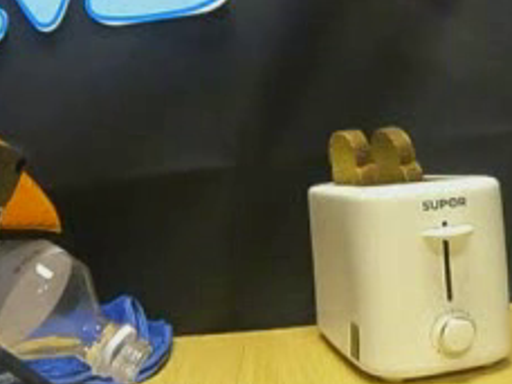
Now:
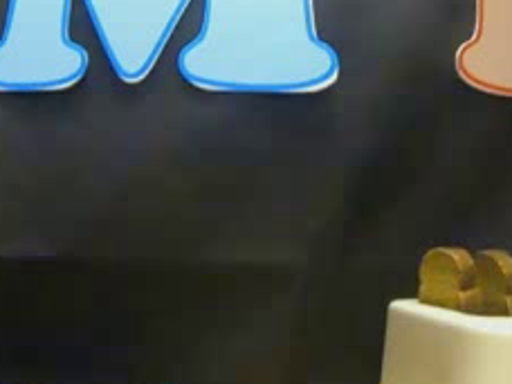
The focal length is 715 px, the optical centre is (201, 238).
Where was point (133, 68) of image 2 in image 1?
[47, 18]
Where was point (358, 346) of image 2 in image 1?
[290, 234]
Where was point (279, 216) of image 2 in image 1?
[200, 129]
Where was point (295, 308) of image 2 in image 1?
[229, 210]
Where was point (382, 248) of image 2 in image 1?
[302, 141]
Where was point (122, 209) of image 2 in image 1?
[60, 144]
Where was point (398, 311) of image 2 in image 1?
[315, 195]
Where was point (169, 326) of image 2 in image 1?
[120, 242]
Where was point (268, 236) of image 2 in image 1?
[193, 149]
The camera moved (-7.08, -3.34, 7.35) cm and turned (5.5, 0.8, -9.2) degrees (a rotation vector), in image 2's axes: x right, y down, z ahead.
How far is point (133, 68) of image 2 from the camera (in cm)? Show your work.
Same point in image 1: (47, 18)
Lens distortion: too large to triangulate
Depth by eye ≈ 67.5 cm
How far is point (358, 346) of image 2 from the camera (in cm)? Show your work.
Same point in image 1: (290, 234)
Lens distortion: too large to triangulate
Depth by eye ≈ 67.3 cm
